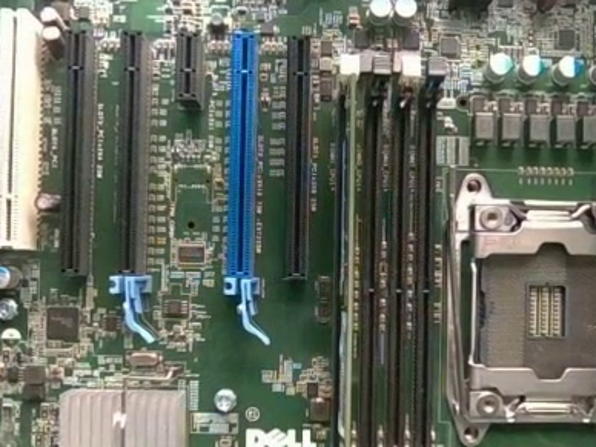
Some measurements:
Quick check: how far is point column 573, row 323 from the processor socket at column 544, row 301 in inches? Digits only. 0.6
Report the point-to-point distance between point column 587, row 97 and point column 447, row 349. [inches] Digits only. 4.5
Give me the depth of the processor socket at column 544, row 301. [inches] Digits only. 8.9
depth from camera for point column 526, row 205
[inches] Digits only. 9.0
